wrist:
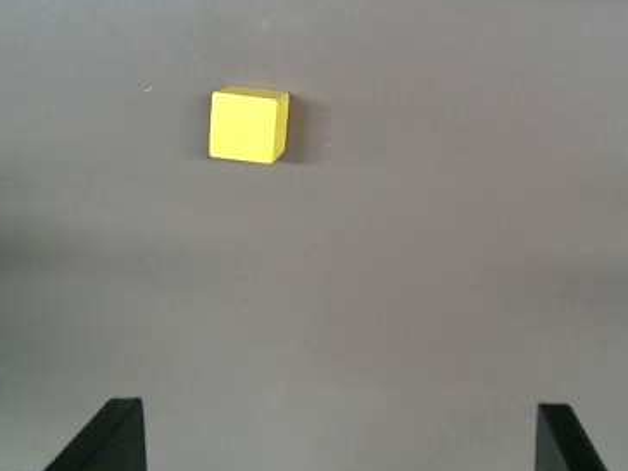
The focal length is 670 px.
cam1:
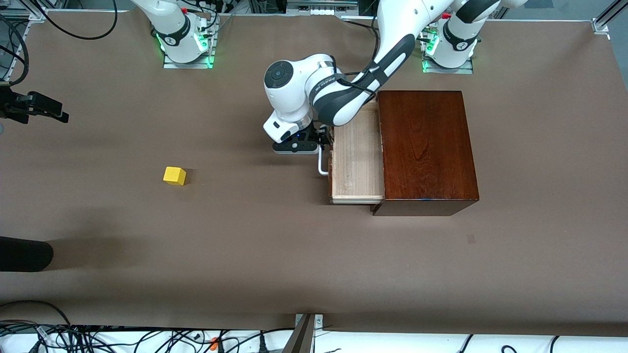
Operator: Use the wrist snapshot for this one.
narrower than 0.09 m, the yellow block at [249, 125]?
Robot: yes
